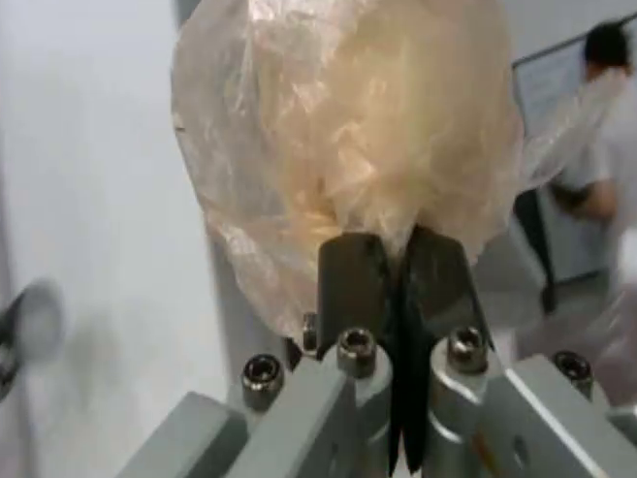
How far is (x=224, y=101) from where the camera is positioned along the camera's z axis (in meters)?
0.14

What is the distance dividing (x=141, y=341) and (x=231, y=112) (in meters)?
0.96

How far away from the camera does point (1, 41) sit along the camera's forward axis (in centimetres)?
113.2

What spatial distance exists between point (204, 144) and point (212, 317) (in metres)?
0.83

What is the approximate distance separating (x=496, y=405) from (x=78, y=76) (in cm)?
115.9

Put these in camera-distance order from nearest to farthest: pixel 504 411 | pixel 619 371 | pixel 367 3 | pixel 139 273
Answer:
pixel 504 411
pixel 367 3
pixel 619 371
pixel 139 273

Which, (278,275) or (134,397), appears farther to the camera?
(134,397)

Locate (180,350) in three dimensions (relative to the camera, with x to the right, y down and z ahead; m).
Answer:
(-0.280, 0.171, 0.977)

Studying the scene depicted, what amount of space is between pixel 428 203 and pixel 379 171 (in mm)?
16

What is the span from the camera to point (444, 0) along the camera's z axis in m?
0.12

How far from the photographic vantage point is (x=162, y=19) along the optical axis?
3.175 feet

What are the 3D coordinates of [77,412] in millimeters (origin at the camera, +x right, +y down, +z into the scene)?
(-542, 293, 1085)

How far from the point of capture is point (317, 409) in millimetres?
77

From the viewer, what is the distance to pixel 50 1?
107.7 centimetres

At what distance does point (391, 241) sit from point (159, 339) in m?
0.95

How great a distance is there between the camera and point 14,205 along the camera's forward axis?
1133mm

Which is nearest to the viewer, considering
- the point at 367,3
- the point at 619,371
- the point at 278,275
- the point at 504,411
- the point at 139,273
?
the point at 504,411

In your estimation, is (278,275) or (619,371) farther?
(619,371)

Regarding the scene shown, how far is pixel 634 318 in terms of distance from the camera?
14.08 inches

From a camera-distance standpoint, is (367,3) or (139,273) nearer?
(367,3)

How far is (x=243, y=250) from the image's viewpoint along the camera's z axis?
146 mm

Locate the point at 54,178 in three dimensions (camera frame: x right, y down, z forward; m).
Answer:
(-0.595, -0.102, 1.087)

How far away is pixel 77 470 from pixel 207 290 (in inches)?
18.54
